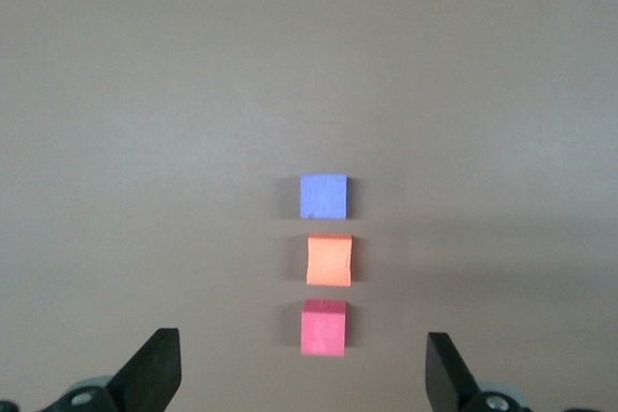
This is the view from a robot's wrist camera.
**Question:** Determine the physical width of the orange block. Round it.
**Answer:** 6 centimeters

